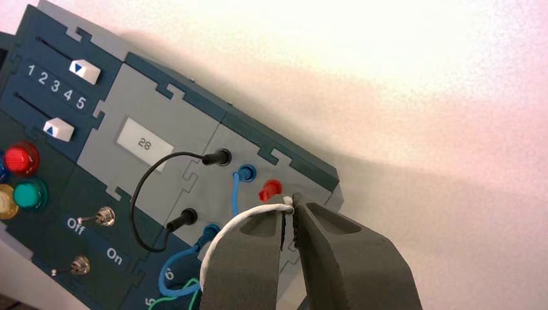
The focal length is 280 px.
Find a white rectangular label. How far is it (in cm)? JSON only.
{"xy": [139, 141], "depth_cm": 22.8}
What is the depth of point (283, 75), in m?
0.290
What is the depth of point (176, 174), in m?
0.223
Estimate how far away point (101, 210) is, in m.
0.232
